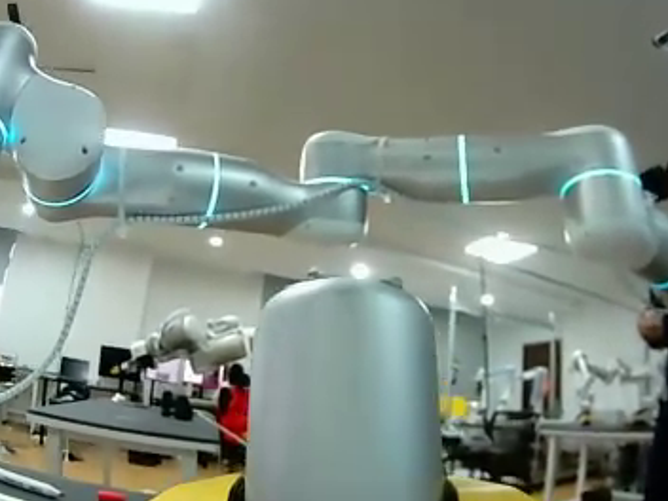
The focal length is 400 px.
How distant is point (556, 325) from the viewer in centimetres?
501.3

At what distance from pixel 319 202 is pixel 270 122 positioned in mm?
2346

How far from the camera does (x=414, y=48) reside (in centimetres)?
195.8

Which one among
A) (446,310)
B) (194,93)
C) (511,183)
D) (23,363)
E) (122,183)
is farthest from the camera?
(446,310)

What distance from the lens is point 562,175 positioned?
47.0cm

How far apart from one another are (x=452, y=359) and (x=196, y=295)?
3.267 m

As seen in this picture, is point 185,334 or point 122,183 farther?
point 185,334

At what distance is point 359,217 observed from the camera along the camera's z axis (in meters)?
0.562

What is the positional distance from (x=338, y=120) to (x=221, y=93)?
798 mm

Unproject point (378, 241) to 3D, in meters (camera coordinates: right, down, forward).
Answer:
(0.487, -0.097, 4.405)

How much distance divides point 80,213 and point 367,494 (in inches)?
18.82

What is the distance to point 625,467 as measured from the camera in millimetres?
2365

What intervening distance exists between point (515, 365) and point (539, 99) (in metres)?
4.082

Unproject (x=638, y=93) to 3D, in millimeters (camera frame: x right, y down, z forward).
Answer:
(1803, -1042, 1791)

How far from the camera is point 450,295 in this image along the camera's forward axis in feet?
15.866

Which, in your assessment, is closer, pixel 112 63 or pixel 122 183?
pixel 122 183

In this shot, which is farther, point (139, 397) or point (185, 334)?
point (139, 397)

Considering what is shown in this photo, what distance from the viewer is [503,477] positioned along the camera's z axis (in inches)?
78.44

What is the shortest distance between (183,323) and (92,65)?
1.889 meters

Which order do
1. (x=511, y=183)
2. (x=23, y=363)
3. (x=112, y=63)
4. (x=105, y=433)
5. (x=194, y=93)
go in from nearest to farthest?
(x=511, y=183), (x=105, y=433), (x=112, y=63), (x=194, y=93), (x=23, y=363)

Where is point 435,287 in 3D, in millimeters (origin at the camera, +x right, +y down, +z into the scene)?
(1245, 441, 4816)

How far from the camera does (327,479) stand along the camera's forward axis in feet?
0.234

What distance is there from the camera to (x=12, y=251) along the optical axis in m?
3.769
